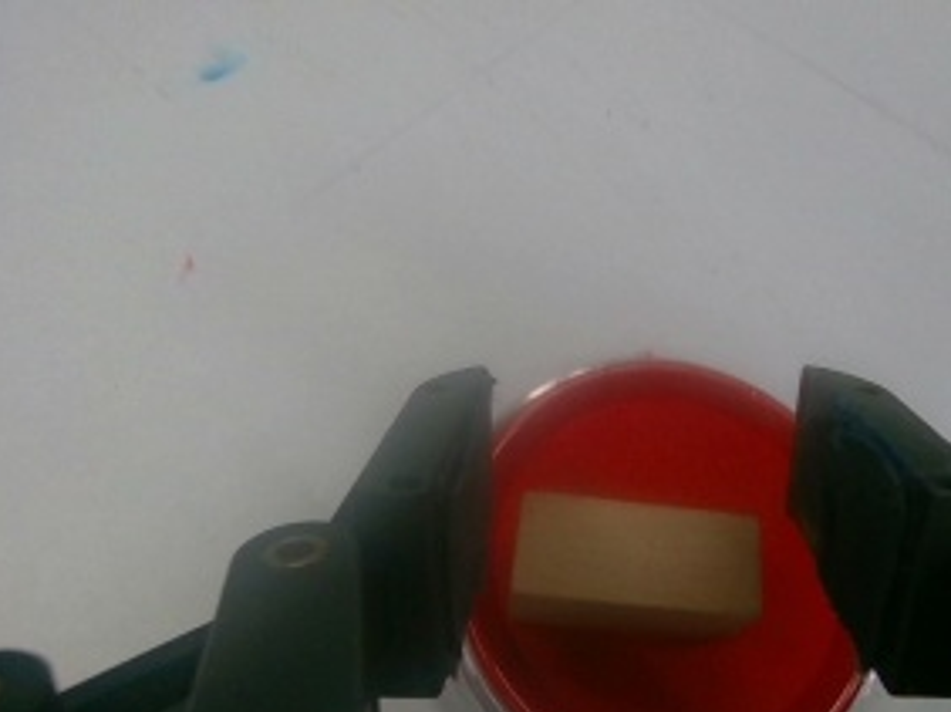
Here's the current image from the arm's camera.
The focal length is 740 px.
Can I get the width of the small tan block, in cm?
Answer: approx. 1.7 centimeters
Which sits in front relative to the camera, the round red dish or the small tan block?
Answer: the small tan block
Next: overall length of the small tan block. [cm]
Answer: approx. 2.9 centimeters
